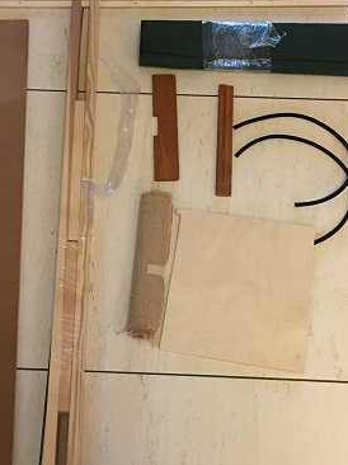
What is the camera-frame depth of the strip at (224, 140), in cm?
145.3
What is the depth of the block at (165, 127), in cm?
146.8
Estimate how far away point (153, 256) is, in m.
1.300
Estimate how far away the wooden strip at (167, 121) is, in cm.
146.8
